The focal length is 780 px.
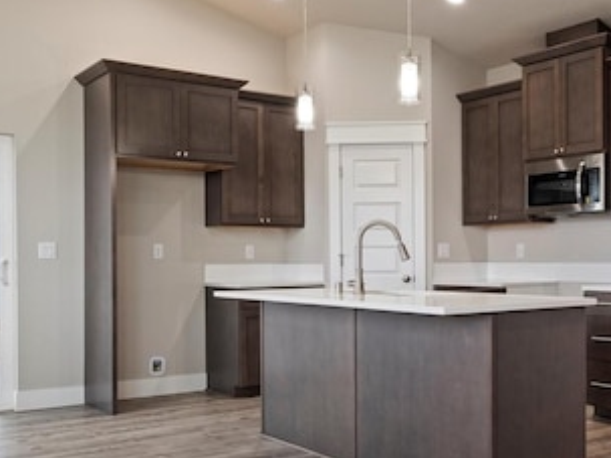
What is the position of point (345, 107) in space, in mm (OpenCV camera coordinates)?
(356, -1023, 6630)

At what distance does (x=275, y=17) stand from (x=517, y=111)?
223 centimetres

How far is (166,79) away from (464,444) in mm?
3847

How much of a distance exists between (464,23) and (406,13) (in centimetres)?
48

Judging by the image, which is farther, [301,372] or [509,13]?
[509,13]

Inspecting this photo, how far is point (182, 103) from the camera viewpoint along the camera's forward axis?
6.13 m

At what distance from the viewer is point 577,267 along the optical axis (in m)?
5.87

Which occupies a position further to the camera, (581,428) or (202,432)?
(202,432)

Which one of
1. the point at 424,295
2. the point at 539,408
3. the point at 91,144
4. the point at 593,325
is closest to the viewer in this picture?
the point at 539,408

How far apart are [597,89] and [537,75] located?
0.59 m

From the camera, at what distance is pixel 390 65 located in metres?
6.66

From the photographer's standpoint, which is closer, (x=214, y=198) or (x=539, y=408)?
(x=539, y=408)

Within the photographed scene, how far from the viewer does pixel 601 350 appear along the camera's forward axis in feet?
16.2

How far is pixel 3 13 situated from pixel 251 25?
1987mm

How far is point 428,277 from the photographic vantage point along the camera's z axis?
6.43 metres

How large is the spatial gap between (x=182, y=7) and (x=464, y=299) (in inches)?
168

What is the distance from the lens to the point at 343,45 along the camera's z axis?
21.8ft

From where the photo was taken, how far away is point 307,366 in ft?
14.5

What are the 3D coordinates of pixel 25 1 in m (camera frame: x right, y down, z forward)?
(-2.03, -1.68, 6.15)

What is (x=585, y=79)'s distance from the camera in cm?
527

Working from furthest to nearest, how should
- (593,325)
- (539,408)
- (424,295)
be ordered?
(593,325)
(424,295)
(539,408)

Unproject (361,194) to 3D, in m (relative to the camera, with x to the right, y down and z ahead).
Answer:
(0.49, -0.29, 6.61)

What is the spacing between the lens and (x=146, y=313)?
21.3 feet
